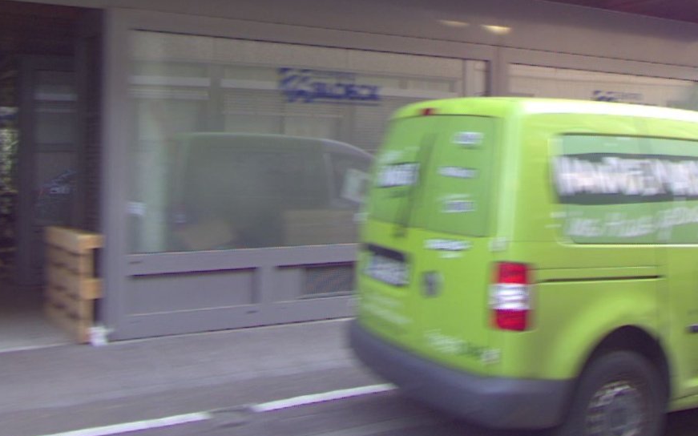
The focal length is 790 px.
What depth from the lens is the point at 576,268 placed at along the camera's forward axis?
12.1 feet

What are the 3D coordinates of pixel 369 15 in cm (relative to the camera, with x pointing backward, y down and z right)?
(-715, -179, 20)

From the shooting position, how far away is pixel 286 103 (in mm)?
6954

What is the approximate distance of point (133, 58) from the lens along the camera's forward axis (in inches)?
249

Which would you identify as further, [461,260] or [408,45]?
[408,45]

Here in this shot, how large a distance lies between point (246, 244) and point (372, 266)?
99.2 inches

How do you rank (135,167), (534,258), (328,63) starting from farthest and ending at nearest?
(328,63)
(135,167)
(534,258)

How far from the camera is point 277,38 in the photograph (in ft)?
22.6

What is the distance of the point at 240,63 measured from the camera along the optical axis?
6.76 m

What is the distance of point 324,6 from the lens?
692 cm

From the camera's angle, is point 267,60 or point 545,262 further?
point 267,60

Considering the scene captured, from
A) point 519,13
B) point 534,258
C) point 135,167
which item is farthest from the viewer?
point 519,13

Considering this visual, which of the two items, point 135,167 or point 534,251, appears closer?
point 534,251

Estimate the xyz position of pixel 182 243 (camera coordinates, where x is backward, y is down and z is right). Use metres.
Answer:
(-6.58, 0.19, -1.35)

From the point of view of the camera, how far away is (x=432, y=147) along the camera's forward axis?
13.0 ft

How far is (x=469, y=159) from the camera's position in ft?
12.3

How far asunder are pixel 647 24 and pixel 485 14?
94.3 inches

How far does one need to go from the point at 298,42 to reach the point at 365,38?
0.63 metres

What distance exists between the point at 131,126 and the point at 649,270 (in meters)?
4.16

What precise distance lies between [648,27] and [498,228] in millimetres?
6308

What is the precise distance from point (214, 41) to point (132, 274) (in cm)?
197

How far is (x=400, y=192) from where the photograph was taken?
13.6ft

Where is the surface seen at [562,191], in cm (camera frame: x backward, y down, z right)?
(-367, -12, 101)
